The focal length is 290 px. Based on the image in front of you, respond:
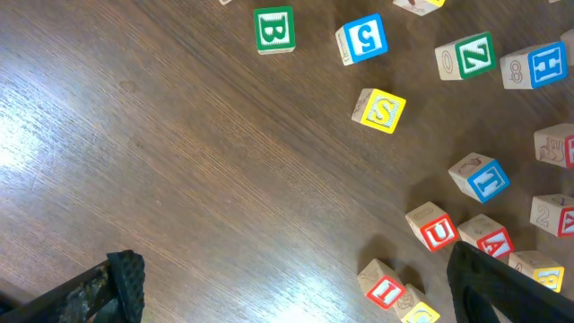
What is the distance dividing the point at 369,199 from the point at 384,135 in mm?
65

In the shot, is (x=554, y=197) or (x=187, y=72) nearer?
(x=187, y=72)

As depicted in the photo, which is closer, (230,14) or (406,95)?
(230,14)

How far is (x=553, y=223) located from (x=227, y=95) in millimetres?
334

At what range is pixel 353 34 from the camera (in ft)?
0.74

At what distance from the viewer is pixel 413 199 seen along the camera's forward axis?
294 millimetres

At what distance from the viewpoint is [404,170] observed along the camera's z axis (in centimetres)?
28.6

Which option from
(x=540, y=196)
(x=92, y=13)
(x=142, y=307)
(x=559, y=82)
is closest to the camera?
(x=142, y=307)

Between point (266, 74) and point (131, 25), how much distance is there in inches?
4.75

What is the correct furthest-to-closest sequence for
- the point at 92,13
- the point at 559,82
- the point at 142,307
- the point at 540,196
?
the point at 540,196, the point at 559,82, the point at 92,13, the point at 142,307

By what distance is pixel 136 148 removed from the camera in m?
0.27

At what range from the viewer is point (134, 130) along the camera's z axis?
26.6cm

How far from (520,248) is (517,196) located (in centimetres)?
6.2

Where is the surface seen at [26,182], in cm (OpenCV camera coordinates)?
(-24.8, 2.0, 27.4)

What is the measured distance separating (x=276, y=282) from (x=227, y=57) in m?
0.23

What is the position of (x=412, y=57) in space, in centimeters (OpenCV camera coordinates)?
(11.2, -9.4, 26.0)

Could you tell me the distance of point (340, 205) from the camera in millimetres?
292

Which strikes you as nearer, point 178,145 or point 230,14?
point 230,14

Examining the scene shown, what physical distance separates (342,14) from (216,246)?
249 mm

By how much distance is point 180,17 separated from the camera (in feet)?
0.80

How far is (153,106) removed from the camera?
10.29 inches

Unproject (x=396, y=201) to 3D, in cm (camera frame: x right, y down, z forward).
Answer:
(11.0, 4.0, 29.4)

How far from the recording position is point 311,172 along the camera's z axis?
11.14 inches
